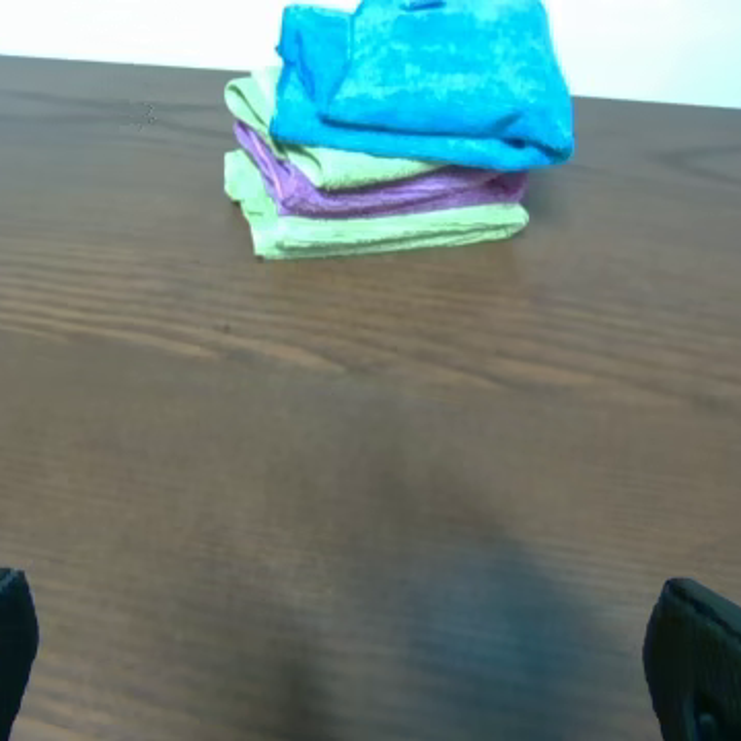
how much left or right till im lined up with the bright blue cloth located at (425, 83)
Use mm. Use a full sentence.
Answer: Laterally, the bright blue cloth located at (425, 83) lies away from the gripper tips by 43 mm to the right.
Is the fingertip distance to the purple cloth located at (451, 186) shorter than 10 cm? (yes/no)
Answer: No
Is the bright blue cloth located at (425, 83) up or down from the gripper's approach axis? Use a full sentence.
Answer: To aim directly at the bright blue cloth located at (425, 83), the end effector must shift, in its own frame, up.
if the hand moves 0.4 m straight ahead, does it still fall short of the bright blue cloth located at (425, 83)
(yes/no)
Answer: No
